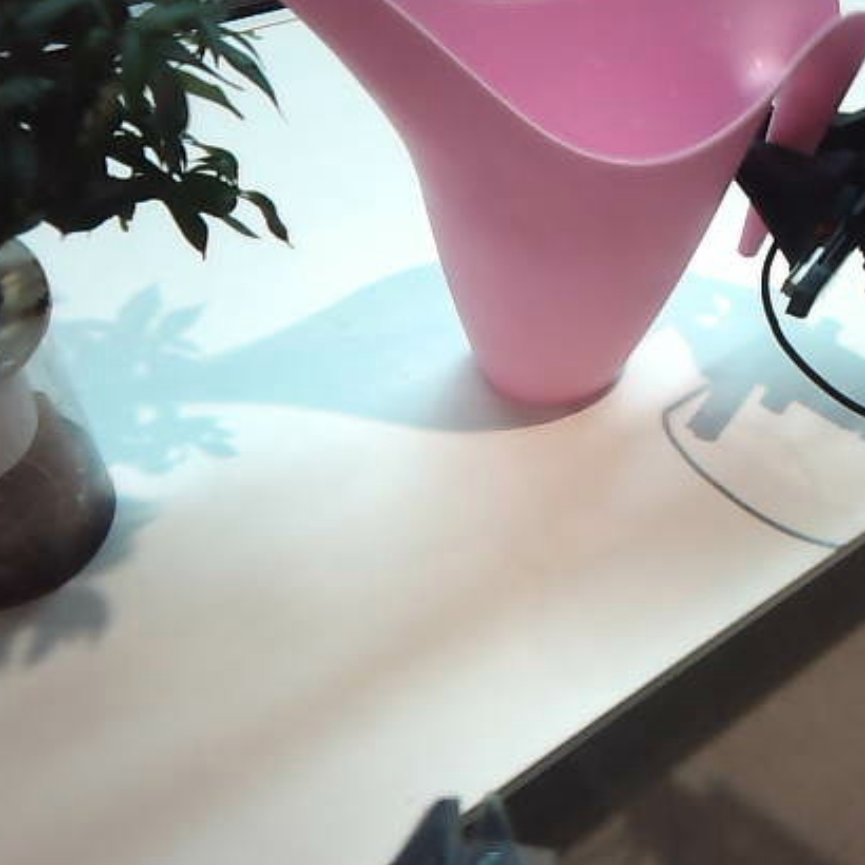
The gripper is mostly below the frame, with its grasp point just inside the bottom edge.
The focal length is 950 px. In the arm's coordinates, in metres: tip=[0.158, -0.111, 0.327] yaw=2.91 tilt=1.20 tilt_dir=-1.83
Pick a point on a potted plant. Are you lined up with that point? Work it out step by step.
Potted plant: pixel (30, 81)
Going straight down, the gripper lands: below the picture
Offset right in the picture ≈ -0.115 m
Offset up in the picture ≈ 0.172 m
Picture right, in the arm's axes = (cos(yaw), sin(yaw)) = (cos(2.91), sin(2.91)) = (-0.973, 0.230)
Picture up, in the arm's axes = (-sin(yaw), cos(yaw)) = (-0.230, -0.973)
Move = offset right · picture right + offset up · picture up = -0.115 · (-0.973, 0.230) + 0.172 · (-0.230, -0.973) = (0.072, -0.194) m
Target = tip + move = (0.158, -0.111) + (0.072, -0.194) = (0.230, -0.305) m
Length of the move = √(0.072² + (-0.194)²) = 0.207 m
Lined up (within 0.02 m)? 0.207 ≥ 0.02, so no
